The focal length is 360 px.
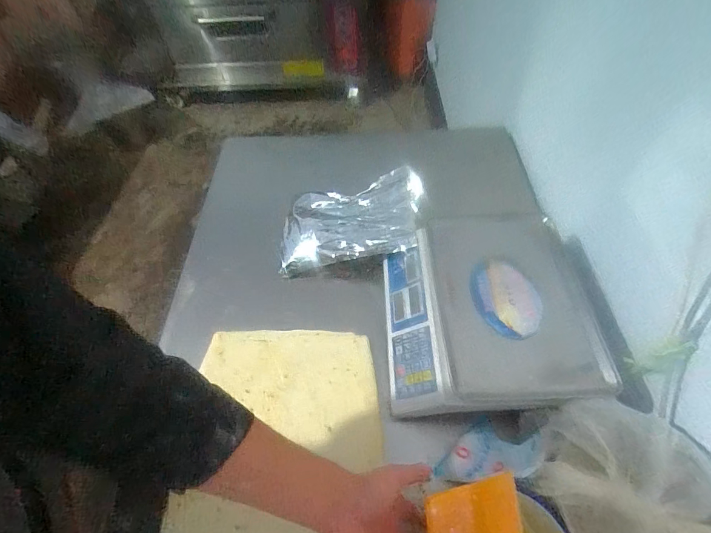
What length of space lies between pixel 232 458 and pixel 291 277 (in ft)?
1.460

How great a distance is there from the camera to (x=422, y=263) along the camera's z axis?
670 millimetres

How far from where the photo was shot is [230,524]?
516 millimetres

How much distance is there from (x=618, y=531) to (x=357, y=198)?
662 millimetres

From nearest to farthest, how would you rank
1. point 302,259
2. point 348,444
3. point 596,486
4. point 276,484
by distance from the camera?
point 276,484 < point 596,486 < point 348,444 < point 302,259

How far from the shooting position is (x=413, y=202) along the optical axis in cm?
77.4

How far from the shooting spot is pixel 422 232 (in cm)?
70.5

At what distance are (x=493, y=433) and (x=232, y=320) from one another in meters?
0.551

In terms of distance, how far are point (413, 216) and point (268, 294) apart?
35.1 cm

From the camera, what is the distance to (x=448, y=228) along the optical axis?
0.695m

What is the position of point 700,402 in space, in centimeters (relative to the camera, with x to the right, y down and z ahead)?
(44.2, 17.4, 46.3)

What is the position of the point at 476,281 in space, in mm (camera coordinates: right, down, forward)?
(207, 27, 620)

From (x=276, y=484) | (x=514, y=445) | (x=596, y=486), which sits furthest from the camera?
(x=514, y=445)

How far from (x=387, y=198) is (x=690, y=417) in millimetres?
596

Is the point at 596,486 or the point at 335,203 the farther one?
the point at 335,203

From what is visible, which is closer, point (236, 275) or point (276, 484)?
point (276, 484)

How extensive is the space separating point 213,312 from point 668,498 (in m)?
0.772

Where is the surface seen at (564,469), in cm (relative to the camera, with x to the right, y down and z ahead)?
(25.3, 24.6, 43.9)

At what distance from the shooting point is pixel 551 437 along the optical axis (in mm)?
474

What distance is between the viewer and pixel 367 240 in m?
0.736

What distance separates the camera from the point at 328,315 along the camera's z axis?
80.0cm

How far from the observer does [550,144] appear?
0.937 m

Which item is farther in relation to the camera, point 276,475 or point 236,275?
point 236,275
